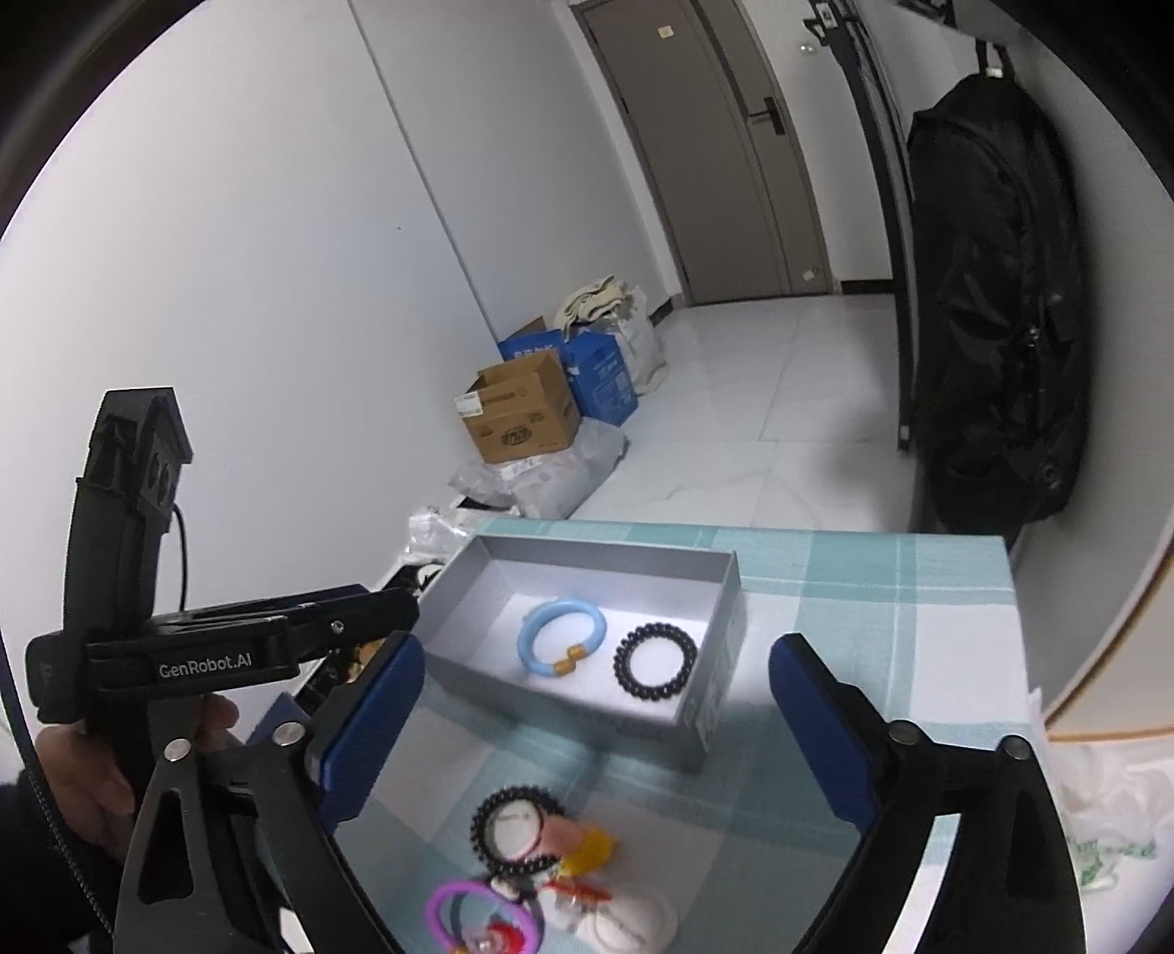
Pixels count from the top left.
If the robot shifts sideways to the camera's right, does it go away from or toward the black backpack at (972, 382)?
toward
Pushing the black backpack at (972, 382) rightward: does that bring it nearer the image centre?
no
